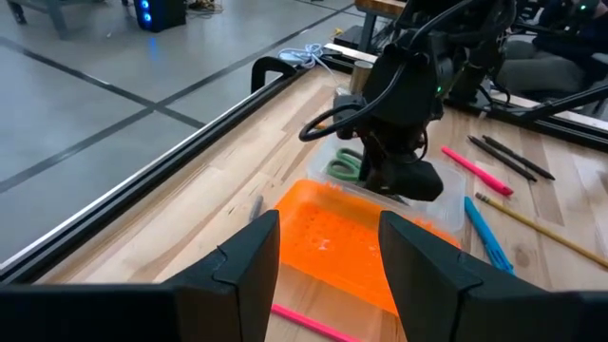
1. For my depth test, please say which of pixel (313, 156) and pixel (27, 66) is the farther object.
Pixel (27, 66)
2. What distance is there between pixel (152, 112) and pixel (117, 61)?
101 cm
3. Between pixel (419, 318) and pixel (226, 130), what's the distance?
50 cm
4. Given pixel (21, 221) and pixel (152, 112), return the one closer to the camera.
Pixel (21, 221)
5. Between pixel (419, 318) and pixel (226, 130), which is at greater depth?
Pixel (226, 130)
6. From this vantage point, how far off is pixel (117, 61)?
279 cm
